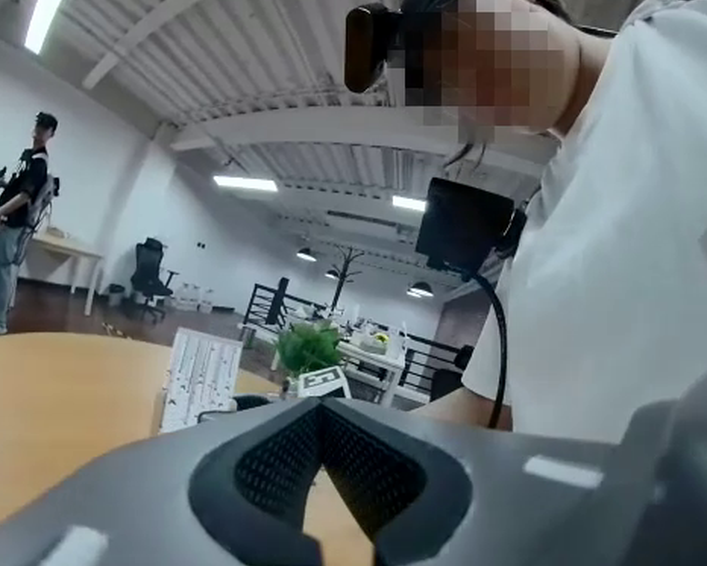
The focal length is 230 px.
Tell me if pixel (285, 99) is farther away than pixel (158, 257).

No.

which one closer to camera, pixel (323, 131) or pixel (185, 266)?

pixel (323, 131)

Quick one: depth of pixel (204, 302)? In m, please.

4.41

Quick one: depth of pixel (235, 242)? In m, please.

4.85

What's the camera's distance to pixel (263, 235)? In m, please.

5.23

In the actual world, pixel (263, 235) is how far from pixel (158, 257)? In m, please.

2.72

